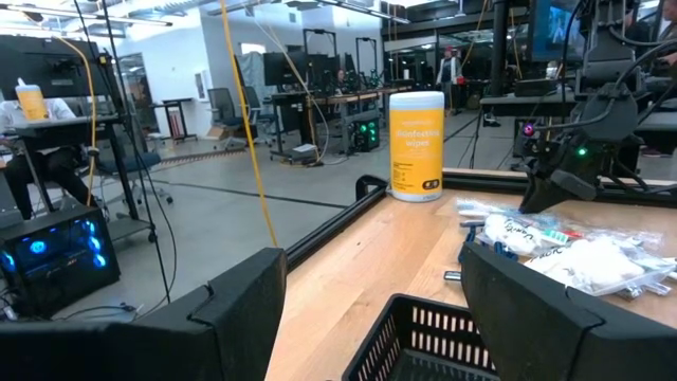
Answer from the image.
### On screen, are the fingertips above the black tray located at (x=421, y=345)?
yes

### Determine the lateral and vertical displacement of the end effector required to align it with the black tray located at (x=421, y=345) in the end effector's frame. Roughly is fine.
right: 6 centimetres and down: 18 centimetres

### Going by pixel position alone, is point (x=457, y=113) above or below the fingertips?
above

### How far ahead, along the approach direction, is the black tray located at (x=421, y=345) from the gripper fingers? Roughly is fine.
15 centimetres

